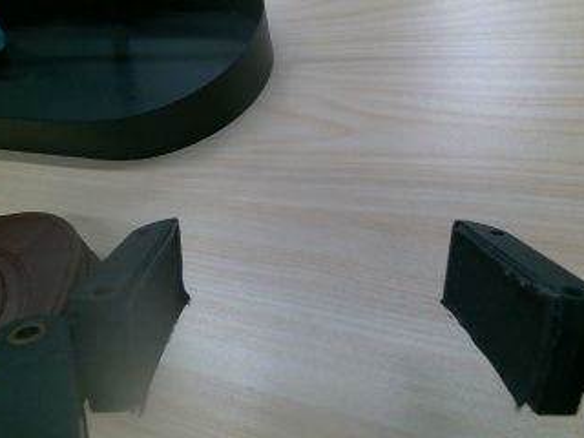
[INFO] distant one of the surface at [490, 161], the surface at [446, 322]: the surface at [490, 161]
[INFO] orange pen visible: false
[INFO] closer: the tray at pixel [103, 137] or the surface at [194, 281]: the surface at [194, 281]
